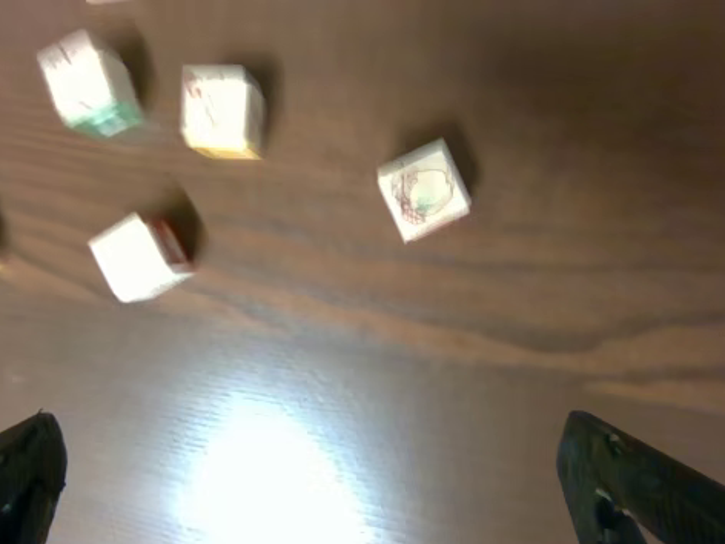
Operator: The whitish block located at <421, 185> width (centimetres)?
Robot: 3.0cm
